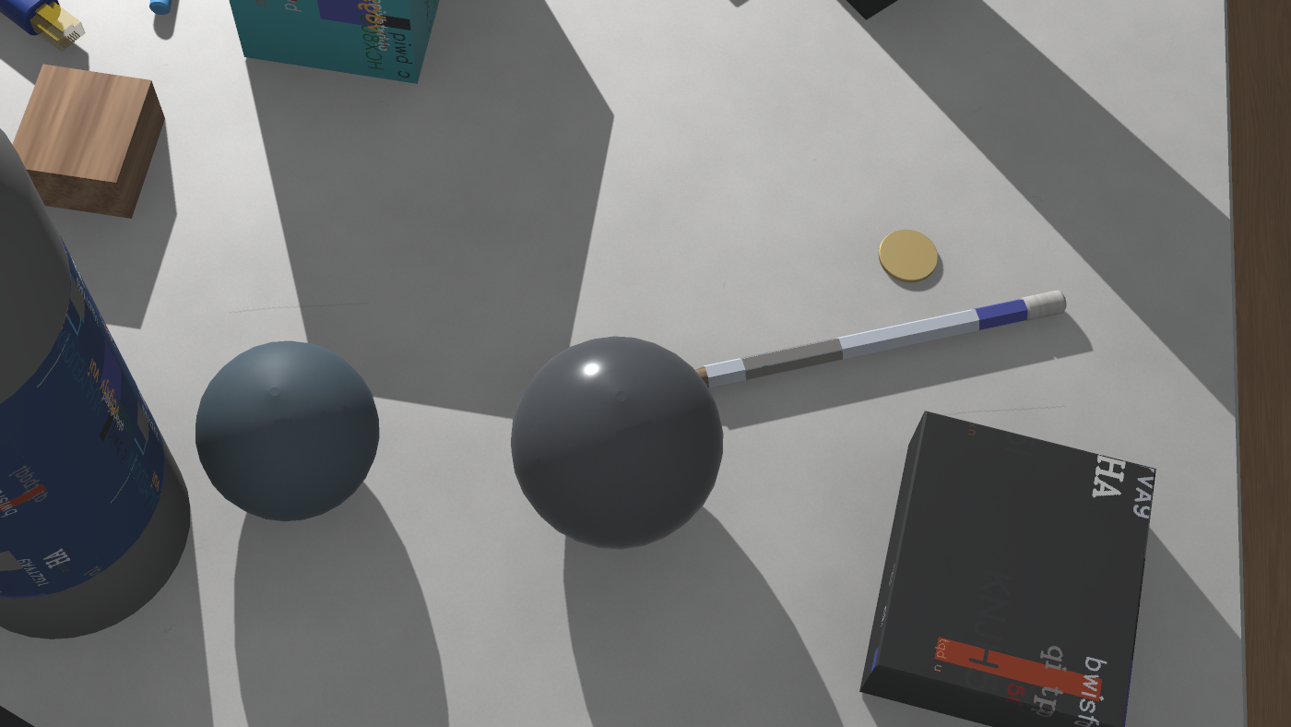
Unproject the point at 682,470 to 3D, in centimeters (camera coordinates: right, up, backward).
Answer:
(1.1, -3.2, -49.2)

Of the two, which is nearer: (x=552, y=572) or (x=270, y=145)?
(x=552, y=572)

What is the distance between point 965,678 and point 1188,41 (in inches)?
11.45

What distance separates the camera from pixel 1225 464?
56.2 cm

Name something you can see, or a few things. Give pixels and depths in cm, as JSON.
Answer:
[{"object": "ball", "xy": [617, 442], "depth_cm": 48.4}, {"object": "coin", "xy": [907, 256], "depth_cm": 59.0}]

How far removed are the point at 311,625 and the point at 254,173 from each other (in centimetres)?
17.2

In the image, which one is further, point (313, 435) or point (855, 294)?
point (855, 294)

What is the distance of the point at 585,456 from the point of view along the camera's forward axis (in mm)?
485

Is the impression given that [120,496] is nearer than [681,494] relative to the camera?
Yes

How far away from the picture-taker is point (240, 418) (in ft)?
1.614

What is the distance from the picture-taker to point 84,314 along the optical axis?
0.412 meters

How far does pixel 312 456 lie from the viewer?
49.4cm

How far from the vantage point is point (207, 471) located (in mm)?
506

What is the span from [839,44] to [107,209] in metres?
0.279

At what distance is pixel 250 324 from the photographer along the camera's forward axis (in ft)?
1.859

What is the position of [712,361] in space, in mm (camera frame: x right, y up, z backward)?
(23, 1, -570)

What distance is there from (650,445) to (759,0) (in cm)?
23.2

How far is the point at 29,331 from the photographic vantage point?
1.246ft
